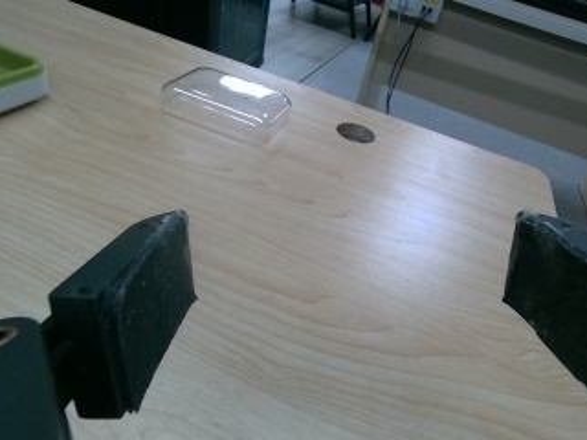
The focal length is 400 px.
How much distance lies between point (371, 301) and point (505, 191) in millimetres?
270

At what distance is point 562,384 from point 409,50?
1.150 metres

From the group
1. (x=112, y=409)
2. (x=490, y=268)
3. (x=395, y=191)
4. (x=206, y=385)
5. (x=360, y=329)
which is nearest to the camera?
(x=112, y=409)

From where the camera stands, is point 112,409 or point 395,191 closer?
point 112,409

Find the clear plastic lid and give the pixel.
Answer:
(226, 103)

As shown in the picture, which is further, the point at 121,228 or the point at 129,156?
the point at 129,156

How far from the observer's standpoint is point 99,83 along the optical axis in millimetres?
521

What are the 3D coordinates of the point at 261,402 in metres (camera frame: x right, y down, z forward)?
(-0.019, 0.112, 0.247)

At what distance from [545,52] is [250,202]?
1145 millimetres

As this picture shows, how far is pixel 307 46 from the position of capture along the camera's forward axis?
8.568 feet

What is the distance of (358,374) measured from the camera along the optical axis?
0.884 ft

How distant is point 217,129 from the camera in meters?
0.471

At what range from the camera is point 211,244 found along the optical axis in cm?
33.9

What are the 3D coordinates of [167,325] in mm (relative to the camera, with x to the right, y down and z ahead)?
(-26, 22, 85)

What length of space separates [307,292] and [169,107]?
0.298m

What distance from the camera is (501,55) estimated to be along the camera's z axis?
44.55 inches

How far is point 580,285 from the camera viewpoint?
0.237 feet

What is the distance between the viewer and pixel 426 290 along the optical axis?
335mm
